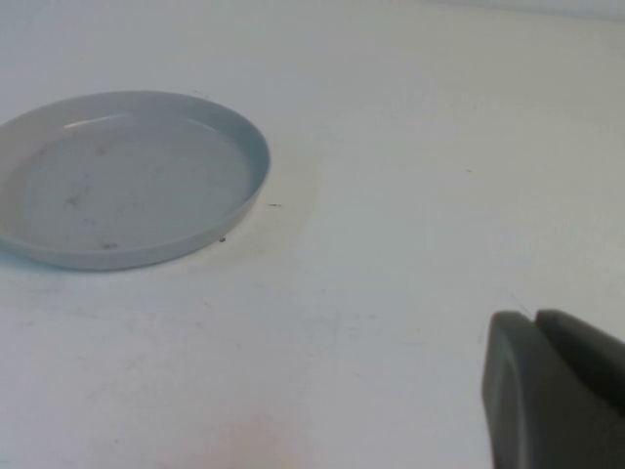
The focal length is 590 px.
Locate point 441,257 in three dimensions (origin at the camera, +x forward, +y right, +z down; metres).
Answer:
(0.381, 0.084, 0.007)

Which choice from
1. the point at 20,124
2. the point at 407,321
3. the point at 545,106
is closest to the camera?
the point at 407,321

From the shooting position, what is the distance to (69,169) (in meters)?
0.426

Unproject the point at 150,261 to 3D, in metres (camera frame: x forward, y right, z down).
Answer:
(0.354, -0.095, 0.008)

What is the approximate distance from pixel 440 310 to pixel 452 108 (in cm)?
26.5

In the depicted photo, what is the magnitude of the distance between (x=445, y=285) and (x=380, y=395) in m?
0.095

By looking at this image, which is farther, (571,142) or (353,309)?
(571,142)

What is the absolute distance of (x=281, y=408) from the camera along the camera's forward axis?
11.30 inches

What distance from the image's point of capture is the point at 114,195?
1.332ft

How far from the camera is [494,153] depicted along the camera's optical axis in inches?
19.20

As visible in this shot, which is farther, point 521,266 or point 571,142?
point 571,142

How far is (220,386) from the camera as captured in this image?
0.295 m

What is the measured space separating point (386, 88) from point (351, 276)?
0.891ft

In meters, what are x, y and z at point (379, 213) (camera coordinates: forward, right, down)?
(0.414, 0.048, -0.024)

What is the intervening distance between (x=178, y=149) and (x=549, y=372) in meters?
0.403

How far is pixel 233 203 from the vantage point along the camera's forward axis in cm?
40.7

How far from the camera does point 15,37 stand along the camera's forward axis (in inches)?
23.33

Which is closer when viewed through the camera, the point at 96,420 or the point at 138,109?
the point at 96,420

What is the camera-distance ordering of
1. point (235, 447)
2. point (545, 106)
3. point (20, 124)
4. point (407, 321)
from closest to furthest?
point (235, 447) < point (407, 321) < point (20, 124) < point (545, 106)

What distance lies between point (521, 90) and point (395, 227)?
0.277 m

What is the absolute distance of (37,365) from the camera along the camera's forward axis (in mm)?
299

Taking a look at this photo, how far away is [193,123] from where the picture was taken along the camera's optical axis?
484 mm

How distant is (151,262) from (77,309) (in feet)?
0.162
